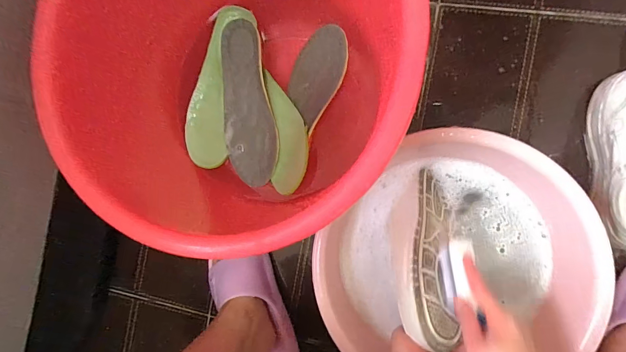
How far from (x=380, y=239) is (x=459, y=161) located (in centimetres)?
15.9

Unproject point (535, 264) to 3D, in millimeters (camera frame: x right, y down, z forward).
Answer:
(307, 123, 470)

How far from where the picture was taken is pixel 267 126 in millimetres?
482

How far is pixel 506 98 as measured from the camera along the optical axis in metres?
0.546

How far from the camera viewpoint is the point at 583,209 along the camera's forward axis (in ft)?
1.314

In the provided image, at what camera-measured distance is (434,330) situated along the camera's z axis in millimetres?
395

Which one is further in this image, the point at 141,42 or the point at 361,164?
the point at 141,42

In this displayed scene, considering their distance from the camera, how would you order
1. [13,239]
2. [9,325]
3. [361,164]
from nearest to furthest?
[361,164] < [13,239] < [9,325]

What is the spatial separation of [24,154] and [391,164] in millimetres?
471

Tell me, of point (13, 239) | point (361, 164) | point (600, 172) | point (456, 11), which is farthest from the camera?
point (456, 11)

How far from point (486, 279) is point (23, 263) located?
0.600m

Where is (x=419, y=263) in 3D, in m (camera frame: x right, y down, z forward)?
(0.130, 0.107, 0.414)

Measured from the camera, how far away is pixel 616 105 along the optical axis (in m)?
0.465

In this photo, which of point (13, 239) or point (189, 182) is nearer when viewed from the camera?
point (13, 239)

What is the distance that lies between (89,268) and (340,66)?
520 mm

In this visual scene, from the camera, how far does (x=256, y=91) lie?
478 millimetres

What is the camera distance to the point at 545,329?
0.417m

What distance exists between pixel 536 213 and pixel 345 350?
32.2 cm

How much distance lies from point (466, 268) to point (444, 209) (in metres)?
0.101

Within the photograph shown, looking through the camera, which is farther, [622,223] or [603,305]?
[622,223]

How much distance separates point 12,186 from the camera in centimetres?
37.1

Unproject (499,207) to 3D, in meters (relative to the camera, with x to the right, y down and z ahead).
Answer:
(0.266, 0.044, 0.484)

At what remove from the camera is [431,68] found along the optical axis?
0.568m
